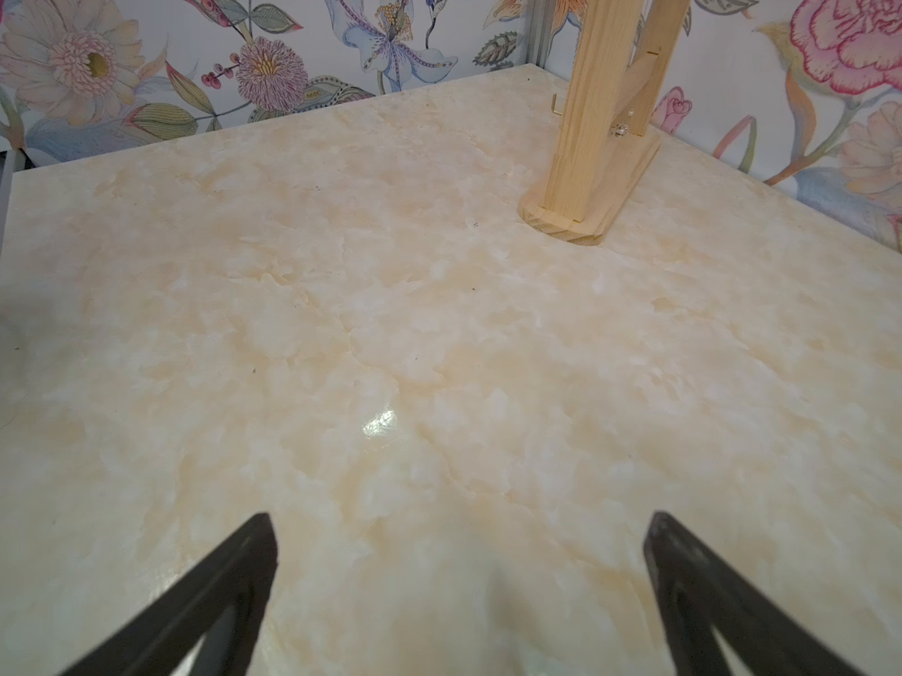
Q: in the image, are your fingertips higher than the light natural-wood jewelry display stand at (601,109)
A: No.
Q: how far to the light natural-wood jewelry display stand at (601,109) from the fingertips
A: 12.1 inches.
